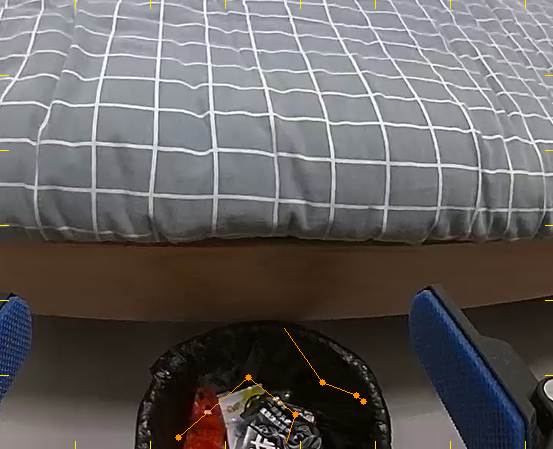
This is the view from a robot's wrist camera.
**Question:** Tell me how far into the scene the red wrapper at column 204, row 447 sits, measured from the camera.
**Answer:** about 59.0 cm

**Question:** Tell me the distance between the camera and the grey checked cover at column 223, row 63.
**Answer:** about 42.8 cm

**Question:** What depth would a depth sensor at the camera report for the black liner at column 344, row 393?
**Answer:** about 56.9 cm

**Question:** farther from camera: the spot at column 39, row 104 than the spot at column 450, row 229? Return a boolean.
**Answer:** false

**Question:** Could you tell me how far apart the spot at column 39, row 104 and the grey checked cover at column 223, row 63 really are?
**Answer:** about 17.6 cm

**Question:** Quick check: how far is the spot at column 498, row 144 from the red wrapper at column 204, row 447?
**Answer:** about 51.5 cm

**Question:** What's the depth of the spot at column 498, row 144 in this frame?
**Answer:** about 42.3 cm

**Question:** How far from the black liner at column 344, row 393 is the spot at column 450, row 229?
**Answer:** about 26.6 cm

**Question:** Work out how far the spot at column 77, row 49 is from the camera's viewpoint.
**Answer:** about 38.6 cm

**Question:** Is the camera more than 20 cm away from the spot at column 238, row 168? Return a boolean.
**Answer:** true

